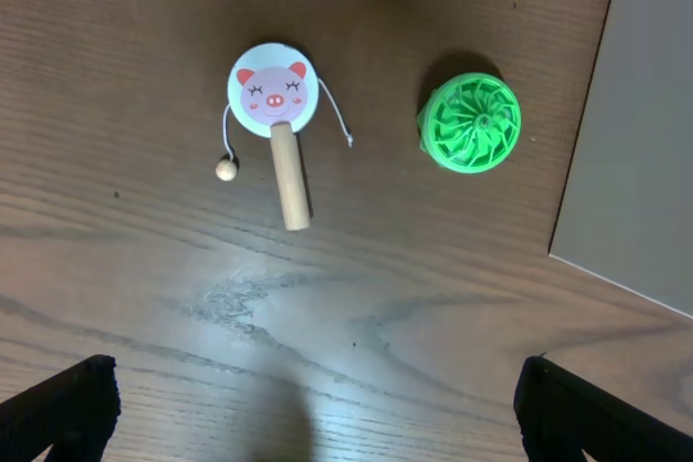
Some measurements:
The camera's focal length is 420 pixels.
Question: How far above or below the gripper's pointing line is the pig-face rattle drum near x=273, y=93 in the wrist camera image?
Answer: up by 0.040 m

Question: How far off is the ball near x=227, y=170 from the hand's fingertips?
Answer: 0.164 m

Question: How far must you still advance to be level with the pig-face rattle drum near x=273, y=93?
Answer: 0.166 m

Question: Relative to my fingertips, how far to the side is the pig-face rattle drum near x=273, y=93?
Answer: left by 0.020 m

